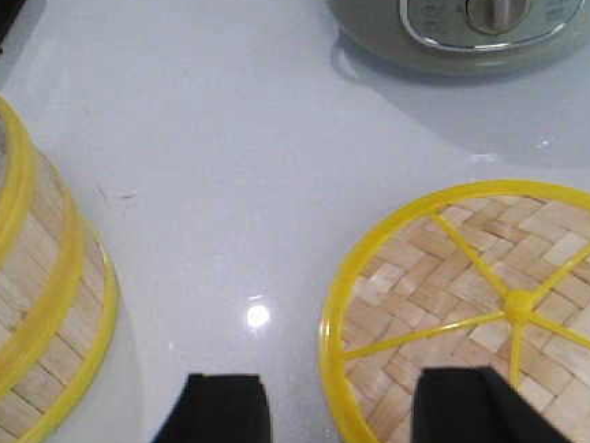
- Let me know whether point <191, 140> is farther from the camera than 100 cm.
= No.
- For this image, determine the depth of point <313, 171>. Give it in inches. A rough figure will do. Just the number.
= 19
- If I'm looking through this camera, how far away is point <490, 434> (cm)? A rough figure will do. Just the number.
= 9
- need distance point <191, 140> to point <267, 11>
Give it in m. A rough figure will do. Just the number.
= 0.16
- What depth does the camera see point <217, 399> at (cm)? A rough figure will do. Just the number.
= 10
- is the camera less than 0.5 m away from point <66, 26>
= No.
